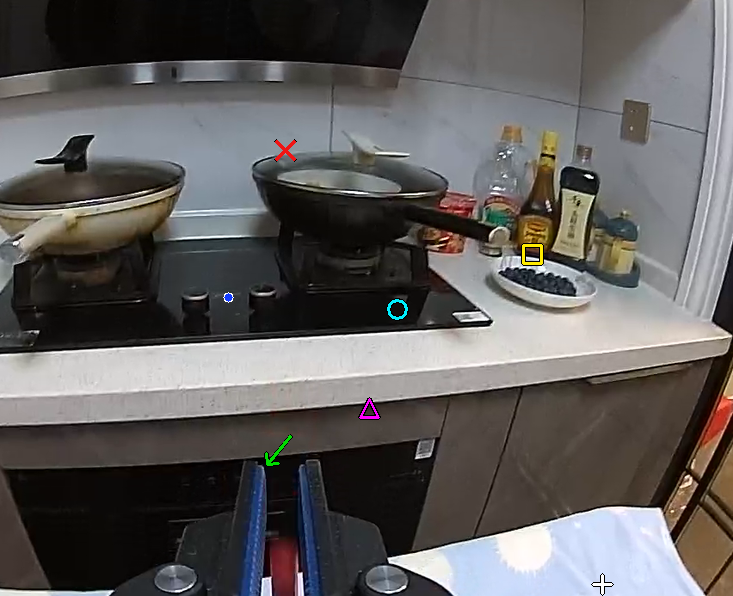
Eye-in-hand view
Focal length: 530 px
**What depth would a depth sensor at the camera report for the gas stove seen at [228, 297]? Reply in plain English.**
Roughly 77.3 cm from the viewpoint.

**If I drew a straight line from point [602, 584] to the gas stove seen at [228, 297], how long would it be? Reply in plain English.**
Estimated: 62.7 cm.

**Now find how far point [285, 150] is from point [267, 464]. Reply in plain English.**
approx 67.3 cm

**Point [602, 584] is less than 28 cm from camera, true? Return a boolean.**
false

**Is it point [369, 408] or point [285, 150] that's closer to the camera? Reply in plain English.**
That would be point [369, 408].

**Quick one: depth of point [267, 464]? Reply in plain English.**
64.3 cm from the camera.

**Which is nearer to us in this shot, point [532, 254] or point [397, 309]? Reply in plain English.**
Point [397, 309] sits closer.

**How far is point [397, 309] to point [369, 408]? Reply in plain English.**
Somewhere around 18.8 cm.

